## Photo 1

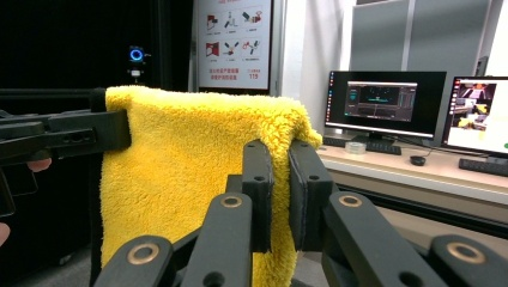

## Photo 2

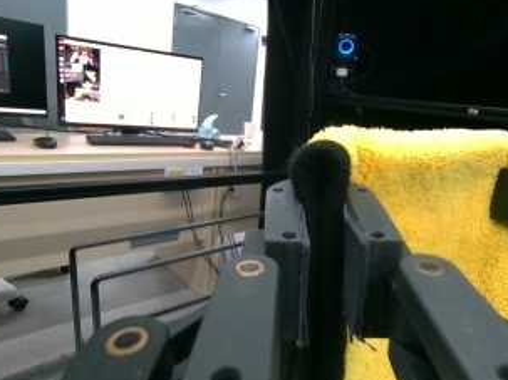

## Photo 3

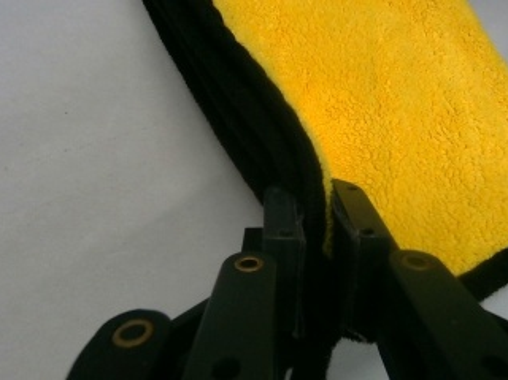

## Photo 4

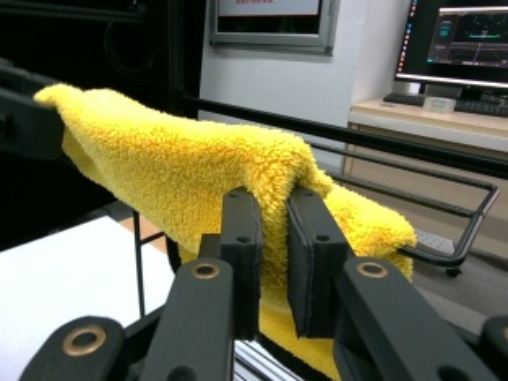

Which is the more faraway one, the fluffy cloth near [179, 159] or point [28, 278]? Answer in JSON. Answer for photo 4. {"result": "point [28, 278]"}
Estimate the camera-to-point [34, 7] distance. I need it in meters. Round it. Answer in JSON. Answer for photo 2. {"result_m": 1.6}
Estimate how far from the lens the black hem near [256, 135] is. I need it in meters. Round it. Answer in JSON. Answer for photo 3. {"result_m": 0.1}
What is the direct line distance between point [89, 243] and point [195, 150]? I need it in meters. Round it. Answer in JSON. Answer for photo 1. {"result_m": 1.9}
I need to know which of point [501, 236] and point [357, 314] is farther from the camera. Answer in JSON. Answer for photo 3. {"result": "point [501, 236]"}
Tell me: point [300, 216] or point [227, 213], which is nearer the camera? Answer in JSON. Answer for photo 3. {"result": "point [300, 216]"}
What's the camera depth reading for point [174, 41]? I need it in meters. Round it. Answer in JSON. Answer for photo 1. {"result_m": 1.4}
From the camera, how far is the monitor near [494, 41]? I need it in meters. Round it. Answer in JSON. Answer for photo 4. {"result_m": 1.4}
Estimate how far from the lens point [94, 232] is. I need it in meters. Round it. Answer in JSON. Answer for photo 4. {"result_m": 0.6}
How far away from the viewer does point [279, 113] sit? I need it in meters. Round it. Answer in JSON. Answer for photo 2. {"result_m": 1.5}
